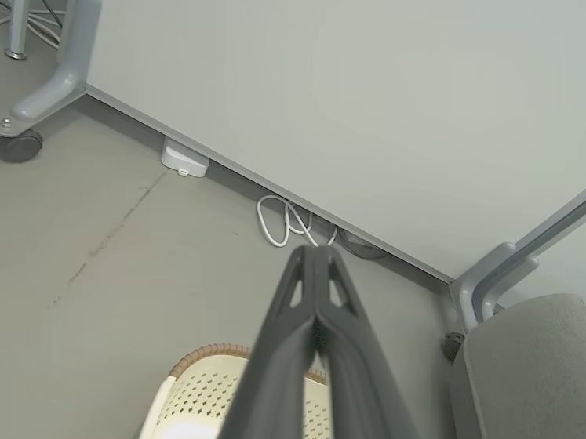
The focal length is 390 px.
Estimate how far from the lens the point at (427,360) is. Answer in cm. 79
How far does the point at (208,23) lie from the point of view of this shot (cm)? 65
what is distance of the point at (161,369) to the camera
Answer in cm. 53
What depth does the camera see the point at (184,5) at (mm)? 634
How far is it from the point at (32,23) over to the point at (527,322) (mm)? 1207
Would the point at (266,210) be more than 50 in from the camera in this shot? No
